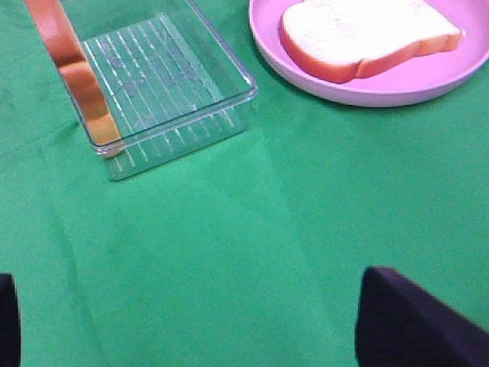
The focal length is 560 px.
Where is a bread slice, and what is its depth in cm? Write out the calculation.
Pixel: (366, 24)
Endpoints: (286, 50), (428, 4)
Size in the image = √((428 − 286)² + (50 − 4)²) = 149 px
Real size ≈ 13.4 cm
Depth = focal length × real size / size in the image = 560 × 13.4 / 149 = 50.4 cm
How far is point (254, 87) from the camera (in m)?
0.42
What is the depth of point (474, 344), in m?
0.09
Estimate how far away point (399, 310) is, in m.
0.10
